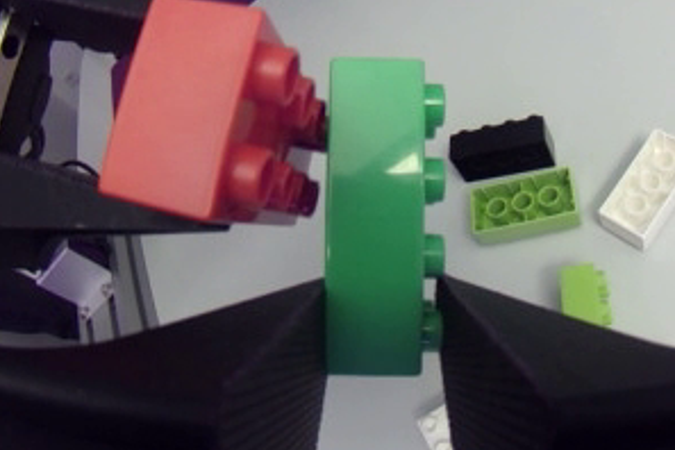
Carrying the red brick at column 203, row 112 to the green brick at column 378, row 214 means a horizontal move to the right in the frame.
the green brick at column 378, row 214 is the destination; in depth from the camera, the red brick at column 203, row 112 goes farther
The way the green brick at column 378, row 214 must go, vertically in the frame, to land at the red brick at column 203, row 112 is up.
